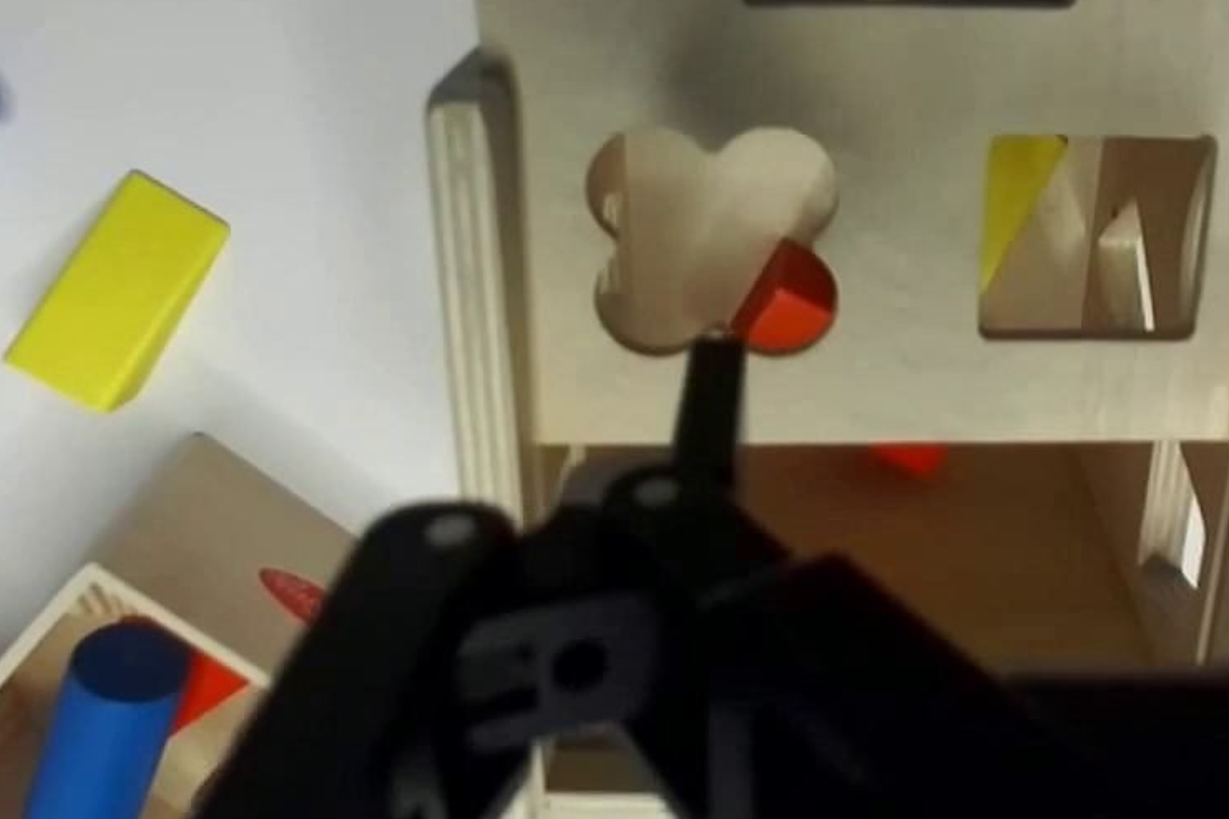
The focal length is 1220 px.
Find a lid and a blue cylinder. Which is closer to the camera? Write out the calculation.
Lid: pixel (889, 70), depth: about 18.3 cm
Blue cylinder: pixel (108, 735), depth: about 32.4 cm
Comparison: 18.3 < 32.4
Answer: lid
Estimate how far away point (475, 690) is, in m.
0.11
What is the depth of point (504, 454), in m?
0.19
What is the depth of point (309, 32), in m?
0.31
